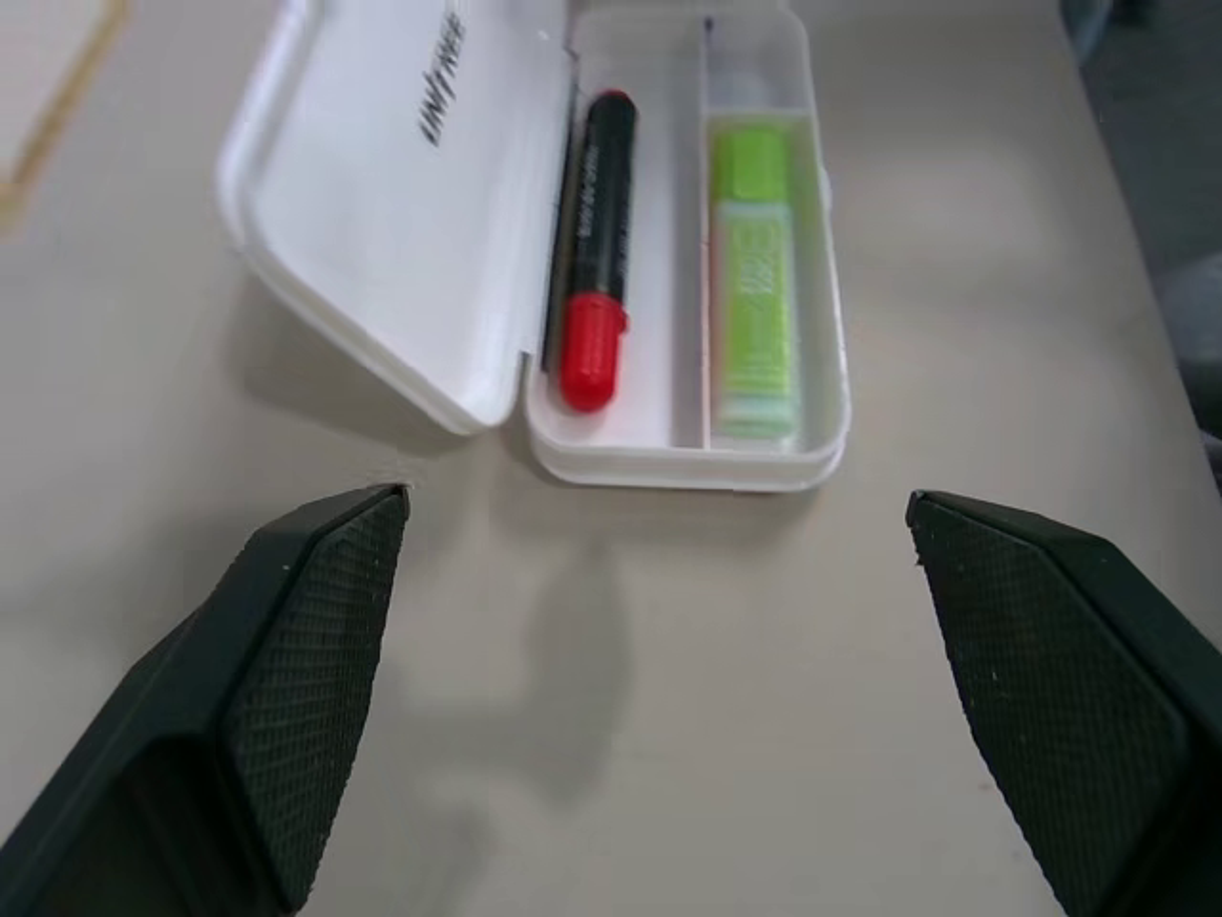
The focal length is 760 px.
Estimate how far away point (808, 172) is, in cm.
24.5
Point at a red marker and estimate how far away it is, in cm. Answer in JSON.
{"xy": [596, 316], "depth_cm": 21.7}
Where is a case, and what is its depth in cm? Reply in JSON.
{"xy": [413, 94], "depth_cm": 19.6}
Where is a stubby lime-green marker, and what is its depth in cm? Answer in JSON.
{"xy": [757, 405], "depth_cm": 20.4}
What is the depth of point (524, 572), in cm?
20.0
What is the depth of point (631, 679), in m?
0.18
